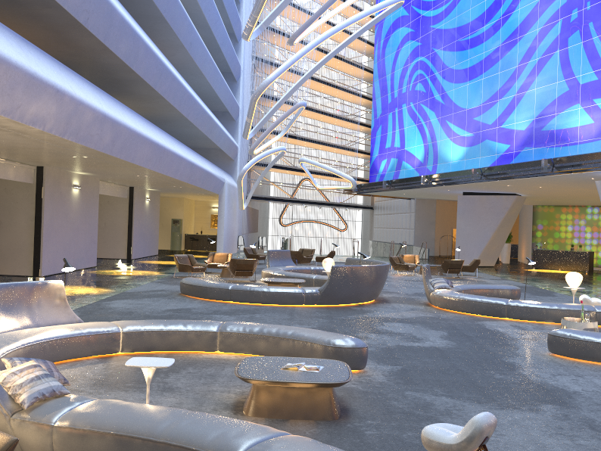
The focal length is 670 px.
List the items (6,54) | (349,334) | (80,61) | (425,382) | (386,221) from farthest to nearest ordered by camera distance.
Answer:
(386,221) → (80,61) → (349,334) → (6,54) → (425,382)

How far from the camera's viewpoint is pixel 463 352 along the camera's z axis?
10505mm

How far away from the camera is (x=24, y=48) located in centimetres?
1124

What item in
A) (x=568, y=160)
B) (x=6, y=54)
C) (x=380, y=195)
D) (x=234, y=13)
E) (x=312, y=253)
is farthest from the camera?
(x=380, y=195)

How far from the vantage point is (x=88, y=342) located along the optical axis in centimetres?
873

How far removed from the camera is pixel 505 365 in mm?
9619

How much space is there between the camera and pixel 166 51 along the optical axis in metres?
28.7

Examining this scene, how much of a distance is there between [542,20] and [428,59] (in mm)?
10260

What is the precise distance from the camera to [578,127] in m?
26.2

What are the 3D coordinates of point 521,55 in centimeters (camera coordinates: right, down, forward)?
(974, -751, 2998)

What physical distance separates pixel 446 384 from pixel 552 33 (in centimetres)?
2359

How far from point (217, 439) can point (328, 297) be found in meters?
11.2

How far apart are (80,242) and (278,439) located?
21.0 meters

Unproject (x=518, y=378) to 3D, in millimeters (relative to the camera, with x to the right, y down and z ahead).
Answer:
(2818, 1980, 8753)

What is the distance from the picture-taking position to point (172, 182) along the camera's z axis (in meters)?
27.5

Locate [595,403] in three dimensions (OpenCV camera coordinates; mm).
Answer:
(3300, 1997, 7618)

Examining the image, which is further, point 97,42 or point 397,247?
point 397,247

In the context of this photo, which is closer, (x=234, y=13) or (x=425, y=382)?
(x=425, y=382)

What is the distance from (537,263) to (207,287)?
26.3 meters

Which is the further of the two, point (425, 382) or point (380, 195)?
point (380, 195)

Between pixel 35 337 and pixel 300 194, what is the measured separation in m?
47.0

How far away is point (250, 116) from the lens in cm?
3047

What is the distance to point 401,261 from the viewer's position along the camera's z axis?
92.8 ft
